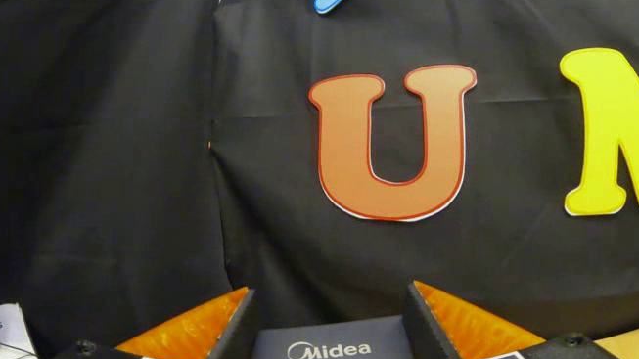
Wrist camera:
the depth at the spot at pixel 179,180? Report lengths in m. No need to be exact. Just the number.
0.59
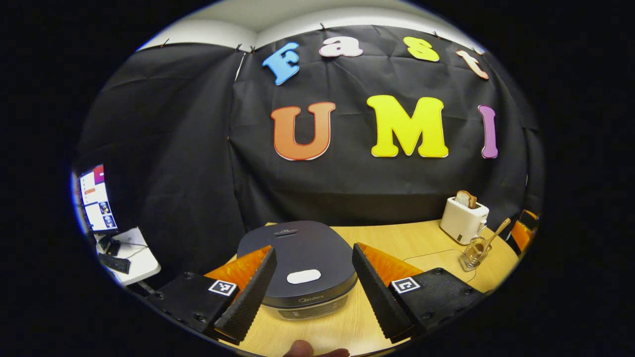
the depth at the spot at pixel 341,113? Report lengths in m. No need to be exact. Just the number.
0.61
